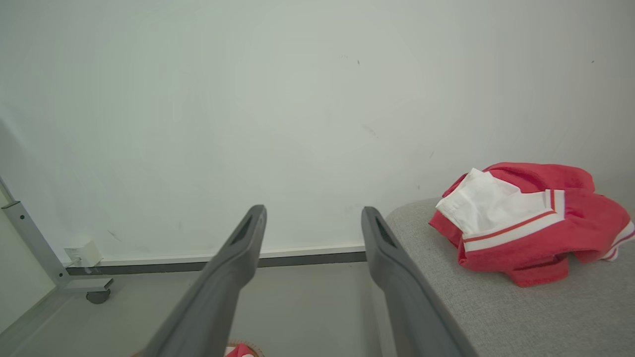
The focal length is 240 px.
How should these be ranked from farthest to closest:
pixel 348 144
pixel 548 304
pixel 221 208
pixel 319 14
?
pixel 221 208
pixel 348 144
pixel 319 14
pixel 548 304

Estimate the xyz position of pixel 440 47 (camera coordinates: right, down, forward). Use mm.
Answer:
(286, -343, 537)

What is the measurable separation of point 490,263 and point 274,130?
1.830 ft

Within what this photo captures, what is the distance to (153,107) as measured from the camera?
2.113 ft

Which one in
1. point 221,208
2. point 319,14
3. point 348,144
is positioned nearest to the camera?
point 319,14

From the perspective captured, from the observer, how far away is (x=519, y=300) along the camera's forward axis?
0.234 metres

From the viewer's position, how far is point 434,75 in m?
0.563

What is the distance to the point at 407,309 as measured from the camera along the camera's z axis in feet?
0.209

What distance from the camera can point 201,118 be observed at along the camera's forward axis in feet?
2.130

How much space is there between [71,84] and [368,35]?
794 mm

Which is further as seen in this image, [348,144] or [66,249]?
[66,249]

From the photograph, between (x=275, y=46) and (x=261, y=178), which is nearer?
(x=275, y=46)

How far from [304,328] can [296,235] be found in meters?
0.277

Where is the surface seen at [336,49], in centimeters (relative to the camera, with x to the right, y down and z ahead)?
(4.9, -34.5, 55.7)

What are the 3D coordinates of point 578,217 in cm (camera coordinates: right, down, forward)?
(27.3, 2.0, 23.6)

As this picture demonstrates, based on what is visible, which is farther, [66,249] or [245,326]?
[66,249]

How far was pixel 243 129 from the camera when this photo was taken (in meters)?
0.655

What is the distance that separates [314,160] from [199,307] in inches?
24.94

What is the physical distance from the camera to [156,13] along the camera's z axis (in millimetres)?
544

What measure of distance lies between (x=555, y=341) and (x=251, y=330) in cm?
63.9

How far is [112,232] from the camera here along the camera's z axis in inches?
33.15

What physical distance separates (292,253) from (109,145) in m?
0.641

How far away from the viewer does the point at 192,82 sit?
0.610 m
